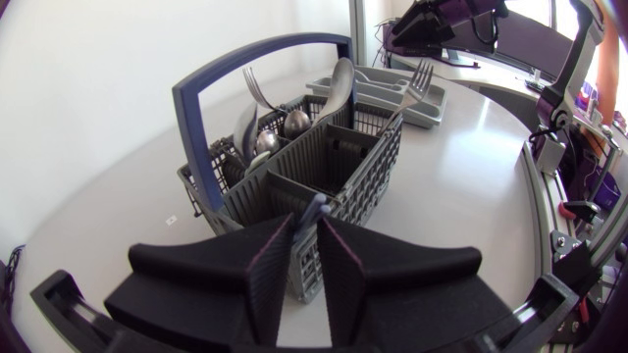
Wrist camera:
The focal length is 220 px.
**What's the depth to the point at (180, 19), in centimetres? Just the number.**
50.1

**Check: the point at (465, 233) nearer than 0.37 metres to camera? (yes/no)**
yes

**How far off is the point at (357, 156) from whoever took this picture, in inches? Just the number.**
9.7

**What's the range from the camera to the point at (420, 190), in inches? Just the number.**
11.8

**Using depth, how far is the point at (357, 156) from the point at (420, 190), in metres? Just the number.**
0.135

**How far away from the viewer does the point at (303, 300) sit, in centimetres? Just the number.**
18.1

